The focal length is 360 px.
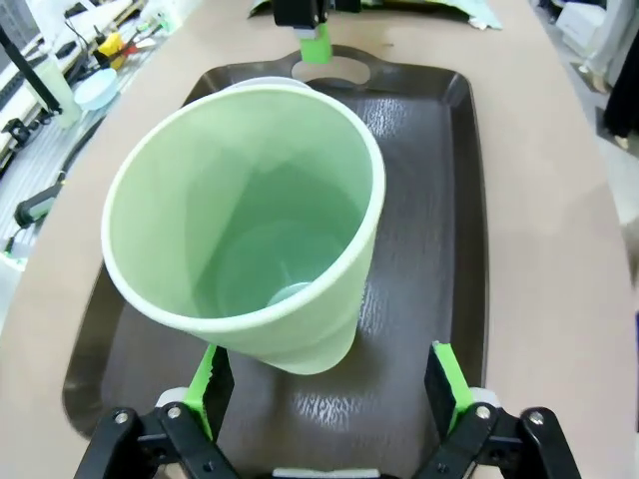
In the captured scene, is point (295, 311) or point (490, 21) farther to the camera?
point (490, 21)

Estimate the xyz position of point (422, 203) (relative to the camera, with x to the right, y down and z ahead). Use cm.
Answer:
(7.9, -3.6, 27.9)

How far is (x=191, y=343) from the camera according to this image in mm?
244

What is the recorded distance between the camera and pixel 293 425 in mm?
212

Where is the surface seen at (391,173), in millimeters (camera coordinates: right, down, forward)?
(57, -63, 295)

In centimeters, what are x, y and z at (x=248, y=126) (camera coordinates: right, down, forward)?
(-2.6, -4.2, 11.8)

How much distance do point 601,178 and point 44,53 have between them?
1.393m

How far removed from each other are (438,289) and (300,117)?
17.5cm

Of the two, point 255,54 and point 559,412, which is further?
point 255,54

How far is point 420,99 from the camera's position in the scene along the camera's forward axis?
1.108 feet

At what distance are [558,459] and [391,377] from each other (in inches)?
6.24

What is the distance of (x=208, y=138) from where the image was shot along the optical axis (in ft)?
0.383

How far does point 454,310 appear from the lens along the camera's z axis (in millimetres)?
234

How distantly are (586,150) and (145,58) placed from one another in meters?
0.925

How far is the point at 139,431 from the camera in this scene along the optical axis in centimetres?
8.3

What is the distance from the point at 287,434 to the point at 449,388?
5.62 inches

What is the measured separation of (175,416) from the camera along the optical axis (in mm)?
88

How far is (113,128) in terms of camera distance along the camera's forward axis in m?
0.390

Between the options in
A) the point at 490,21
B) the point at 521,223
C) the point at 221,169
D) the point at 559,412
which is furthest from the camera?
the point at 490,21

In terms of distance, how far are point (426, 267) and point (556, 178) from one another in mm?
164

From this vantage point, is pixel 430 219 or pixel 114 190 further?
pixel 430 219

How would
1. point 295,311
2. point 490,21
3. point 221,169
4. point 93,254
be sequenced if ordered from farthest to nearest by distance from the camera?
point 490,21 > point 93,254 > point 221,169 > point 295,311

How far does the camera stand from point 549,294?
0.236 meters
